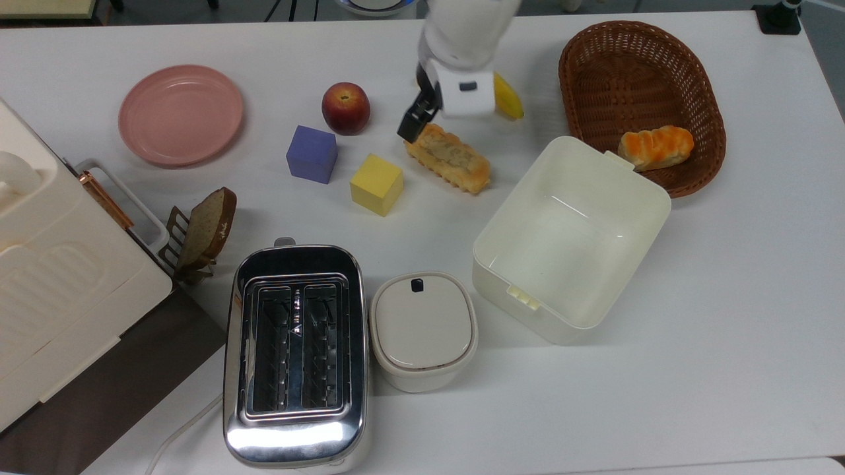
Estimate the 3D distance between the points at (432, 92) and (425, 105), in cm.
3.1
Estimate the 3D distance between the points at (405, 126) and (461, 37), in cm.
19.6
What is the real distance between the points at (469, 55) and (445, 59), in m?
0.03
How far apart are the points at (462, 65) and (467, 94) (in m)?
0.03
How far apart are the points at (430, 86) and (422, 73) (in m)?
0.02
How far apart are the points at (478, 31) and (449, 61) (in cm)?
6.8
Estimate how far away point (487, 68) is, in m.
0.68
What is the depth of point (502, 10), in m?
0.58
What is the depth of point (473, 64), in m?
0.67
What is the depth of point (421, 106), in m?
0.78
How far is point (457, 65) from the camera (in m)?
0.67
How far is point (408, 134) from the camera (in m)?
0.81
